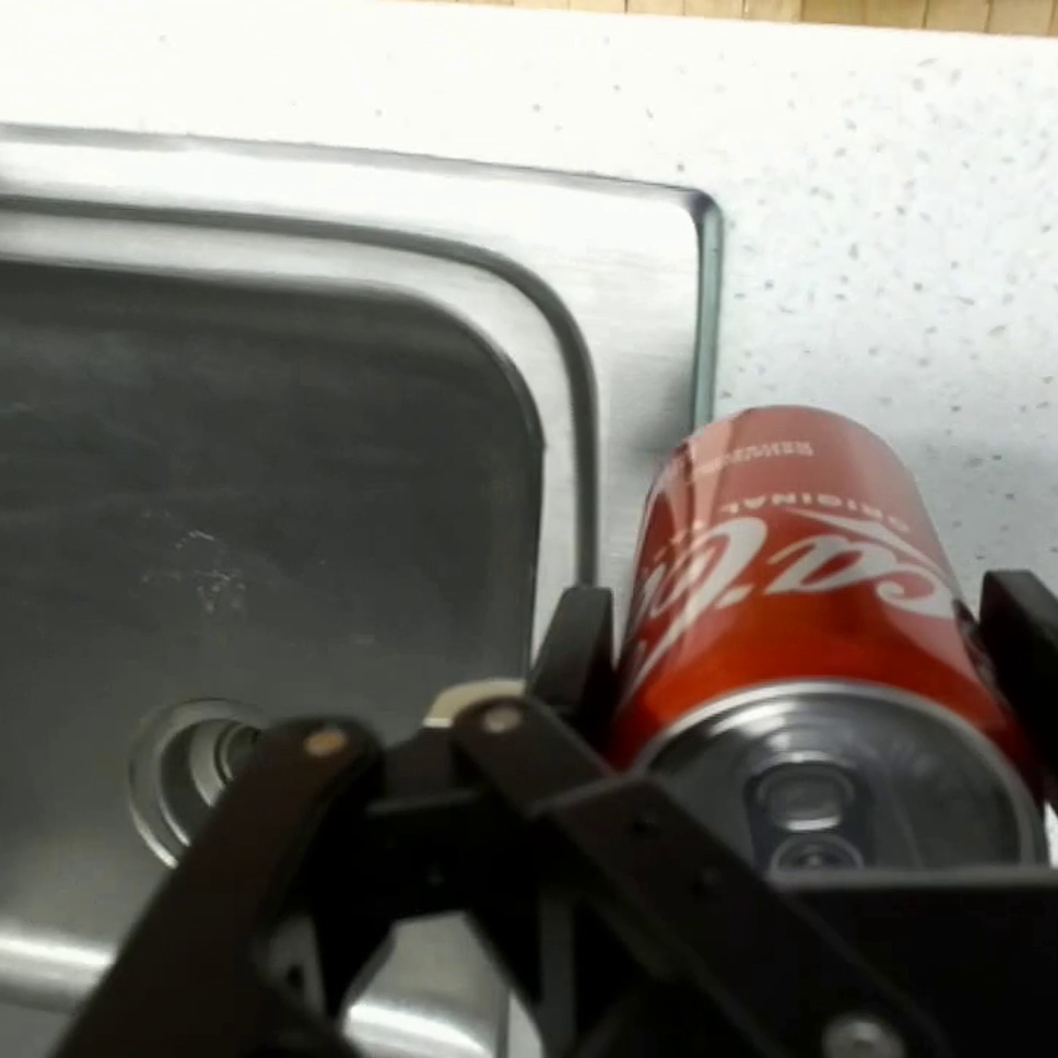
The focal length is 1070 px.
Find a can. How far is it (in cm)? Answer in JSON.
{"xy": [811, 714], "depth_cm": 13.0}
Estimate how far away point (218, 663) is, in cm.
52.3
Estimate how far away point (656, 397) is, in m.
0.309
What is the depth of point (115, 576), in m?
0.515
